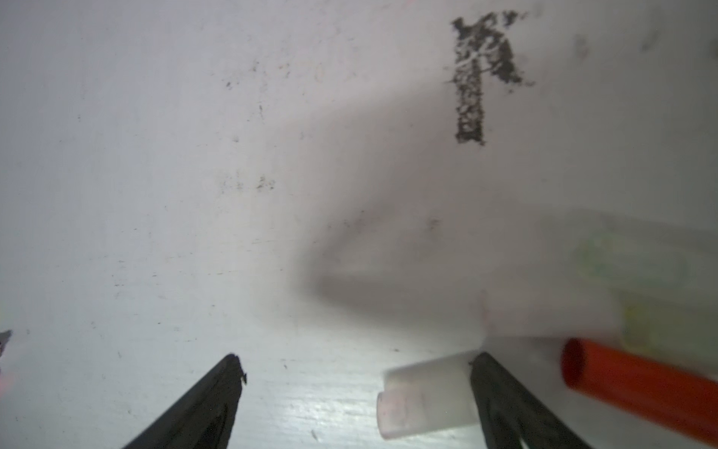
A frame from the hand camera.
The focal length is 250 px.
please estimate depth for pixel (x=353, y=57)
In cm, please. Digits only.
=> 11.4
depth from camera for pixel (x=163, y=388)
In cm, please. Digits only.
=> 15.5
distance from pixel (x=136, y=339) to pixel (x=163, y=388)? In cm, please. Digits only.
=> 3.5
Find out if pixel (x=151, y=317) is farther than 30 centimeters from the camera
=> nope
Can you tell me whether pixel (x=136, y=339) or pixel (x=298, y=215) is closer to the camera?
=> pixel (x=298, y=215)
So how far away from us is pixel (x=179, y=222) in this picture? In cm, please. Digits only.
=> 14.9
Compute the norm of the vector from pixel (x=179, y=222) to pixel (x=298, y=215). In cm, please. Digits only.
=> 8.0
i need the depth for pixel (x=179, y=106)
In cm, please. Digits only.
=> 14.9
